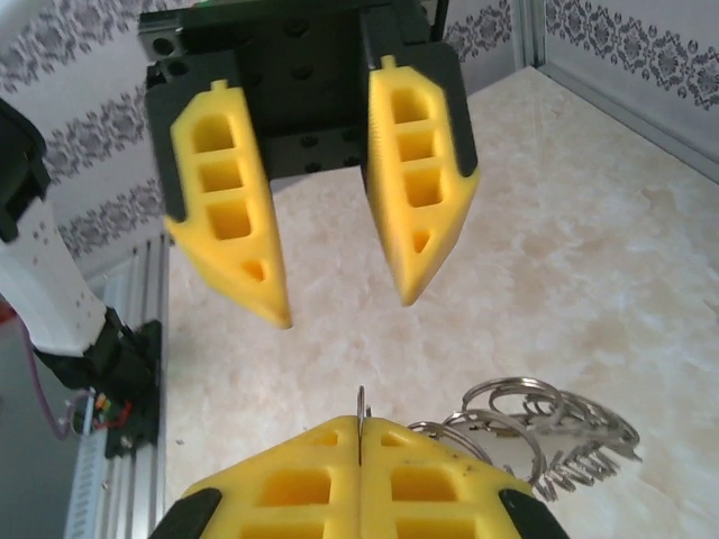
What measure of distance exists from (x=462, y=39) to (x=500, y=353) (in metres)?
0.56

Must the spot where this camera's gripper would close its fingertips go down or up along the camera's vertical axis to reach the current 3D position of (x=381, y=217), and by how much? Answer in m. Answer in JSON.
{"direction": "up", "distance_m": 0.054}

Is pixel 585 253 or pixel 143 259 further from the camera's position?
pixel 143 259

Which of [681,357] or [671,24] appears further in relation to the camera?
[671,24]

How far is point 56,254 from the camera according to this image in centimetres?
39.7

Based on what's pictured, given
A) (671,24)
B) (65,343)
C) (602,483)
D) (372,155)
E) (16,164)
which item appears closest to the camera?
(372,155)

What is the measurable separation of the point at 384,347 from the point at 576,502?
0.23 metres

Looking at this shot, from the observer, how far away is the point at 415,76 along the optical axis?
121 millimetres

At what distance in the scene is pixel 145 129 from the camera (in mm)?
691

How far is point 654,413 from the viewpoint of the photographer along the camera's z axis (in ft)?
1.23

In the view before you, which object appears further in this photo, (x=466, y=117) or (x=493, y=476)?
(x=466, y=117)

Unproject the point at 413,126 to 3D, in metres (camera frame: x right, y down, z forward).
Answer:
(0.015, -0.040, 0.119)

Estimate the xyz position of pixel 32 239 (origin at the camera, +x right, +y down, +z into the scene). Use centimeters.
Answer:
(-27.0, -2.8, 36.0)

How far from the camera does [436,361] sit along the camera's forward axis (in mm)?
475

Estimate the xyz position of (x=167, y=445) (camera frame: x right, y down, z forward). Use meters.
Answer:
(-0.230, 0.206, 0.527)

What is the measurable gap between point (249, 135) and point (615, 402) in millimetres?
403

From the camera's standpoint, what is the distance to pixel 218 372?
22.47 inches

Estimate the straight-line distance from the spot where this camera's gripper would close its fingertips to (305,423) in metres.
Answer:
0.41

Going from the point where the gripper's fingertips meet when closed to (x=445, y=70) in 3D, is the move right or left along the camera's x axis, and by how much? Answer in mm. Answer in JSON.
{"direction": "right", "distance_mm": 23}

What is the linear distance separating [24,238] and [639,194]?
2.046 ft

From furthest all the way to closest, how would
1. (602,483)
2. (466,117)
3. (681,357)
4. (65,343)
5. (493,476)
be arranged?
(65,343) > (681,357) > (602,483) > (466,117) > (493,476)

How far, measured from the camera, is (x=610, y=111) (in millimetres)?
623

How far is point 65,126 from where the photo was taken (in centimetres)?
65.4

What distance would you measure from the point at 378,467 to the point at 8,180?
1.196ft

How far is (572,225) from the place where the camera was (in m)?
0.52

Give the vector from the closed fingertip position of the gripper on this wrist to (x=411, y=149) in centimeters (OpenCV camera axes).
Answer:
(1.4, -7.0, 3.0)

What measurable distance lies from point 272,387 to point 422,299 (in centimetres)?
20.9
